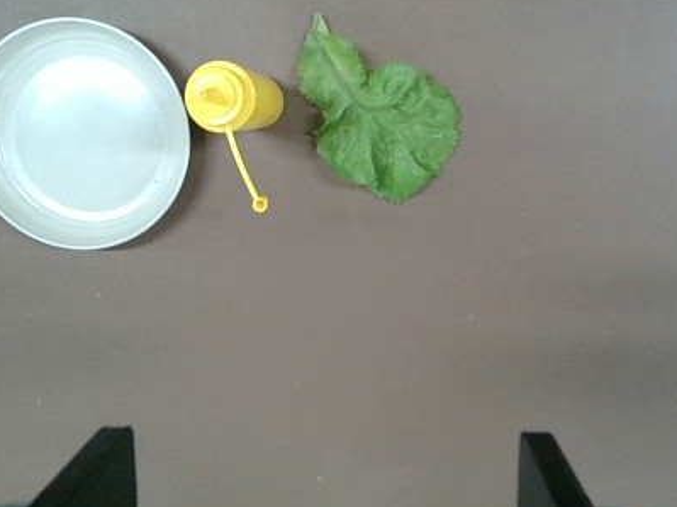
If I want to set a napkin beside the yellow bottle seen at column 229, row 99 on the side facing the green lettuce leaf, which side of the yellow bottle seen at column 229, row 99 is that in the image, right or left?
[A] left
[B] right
B
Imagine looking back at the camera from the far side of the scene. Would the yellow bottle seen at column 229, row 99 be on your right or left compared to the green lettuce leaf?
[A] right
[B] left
A
